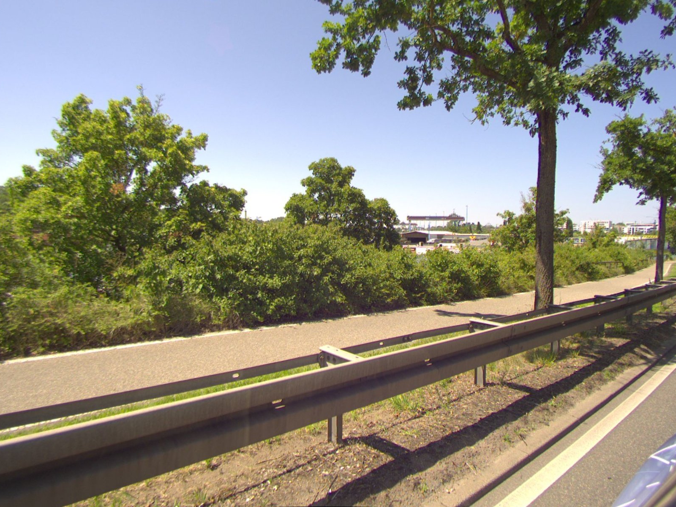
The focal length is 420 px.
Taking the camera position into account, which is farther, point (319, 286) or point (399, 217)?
point (399, 217)

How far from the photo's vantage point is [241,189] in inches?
383

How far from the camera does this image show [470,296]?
36.2ft

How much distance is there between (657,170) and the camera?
14.5m

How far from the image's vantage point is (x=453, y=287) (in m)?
10.5

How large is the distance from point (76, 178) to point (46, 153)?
87.3 inches

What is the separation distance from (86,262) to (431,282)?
7246 millimetres

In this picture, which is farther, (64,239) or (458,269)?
(458,269)

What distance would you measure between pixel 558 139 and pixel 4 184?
9713mm

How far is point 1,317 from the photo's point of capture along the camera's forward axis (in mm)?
4672

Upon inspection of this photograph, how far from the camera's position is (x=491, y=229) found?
25.1 metres

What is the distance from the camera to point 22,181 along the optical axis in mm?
7678

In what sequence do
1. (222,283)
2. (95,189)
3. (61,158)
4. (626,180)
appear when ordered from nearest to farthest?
(222,283)
(95,189)
(61,158)
(626,180)

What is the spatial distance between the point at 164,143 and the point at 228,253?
8.53 ft

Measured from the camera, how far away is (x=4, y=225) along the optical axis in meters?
5.26

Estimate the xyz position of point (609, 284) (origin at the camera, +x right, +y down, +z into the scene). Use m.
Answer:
(11.10, 1.20, 17.47)

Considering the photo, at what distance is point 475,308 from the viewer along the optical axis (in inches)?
364

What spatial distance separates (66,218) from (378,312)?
21.2ft

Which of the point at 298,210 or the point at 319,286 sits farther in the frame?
the point at 298,210

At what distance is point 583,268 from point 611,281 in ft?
4.50

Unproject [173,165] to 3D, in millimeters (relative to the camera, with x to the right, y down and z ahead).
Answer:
(-3204, -1641, 8075)

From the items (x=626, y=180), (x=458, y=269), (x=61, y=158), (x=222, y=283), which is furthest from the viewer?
(x=626, y=180)

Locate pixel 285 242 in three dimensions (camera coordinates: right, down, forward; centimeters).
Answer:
(-101, -21, 804)
